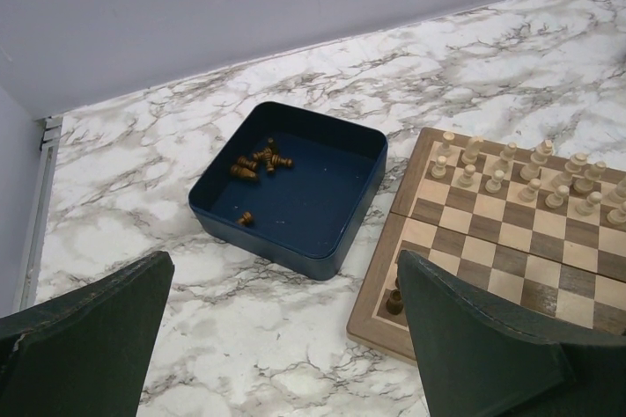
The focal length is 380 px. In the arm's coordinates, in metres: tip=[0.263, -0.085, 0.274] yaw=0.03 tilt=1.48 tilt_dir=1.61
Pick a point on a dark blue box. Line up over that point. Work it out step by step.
Dark blue box: pixel (277, 245)
Going straight down, the gripper lands at: (321, 387)
Gap right in the image ≈ -0.037 m
Gap up in the image ≈ 0.125 m
Image right, in the arm's axes = (cos(yaw), sin(yaw)) = (cos(0.03), sin(0.03)) = (1.000, 0.030)
Image up, in the arm's axes = (-sin(yaw), cos(yaw)) = (-0.030, 1.000)
Move = gap right × image right + gap up × image up = -0.037 × (1.000, 0.030) + 0.125 × (-0.030, 1.000) = (-0.041, 0.124) m
Target = tip + move = (0.263, -0.085) + (-0.041, 0.124) = (0.222, 0.039) m
Length of the move = √((-0.041)² + 0.124²) = 0.131 m
Already lined up (within 0.02 m)? 0.131 ≥ 0.02, so no
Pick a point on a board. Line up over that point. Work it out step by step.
Board: pixel (498, 250)
Going straight down, the gripper lands at: (321, 387)
Gap right in the image ≈ 0.189 m
Gap up in the image ≈ 0.121 m
Image right, in the arm's axes = (cos(yaw), sin(yaw)) = (cos(0.03), sin(0.03)) = (1.000, 0.030)
Image up, in the arm's axes = (-sin(yaw), cos(yaw)) = (-0.030, 1.000)
Move = gap right × image right + gap up × image up = 0.189 × (1.000, 0.030) + 0.121 × (-0.030, 1.000) = (0.185, 0.127) m
Target = tip + move = (0.263, -0.085) + (0.185, 0.127) = (0.448, 0.042) m
Length of the move = √(0.185² + 0.127²) = 0.224 m
Already lined up (within 0.02 m)? 0.224 ≥ 0.02, so no
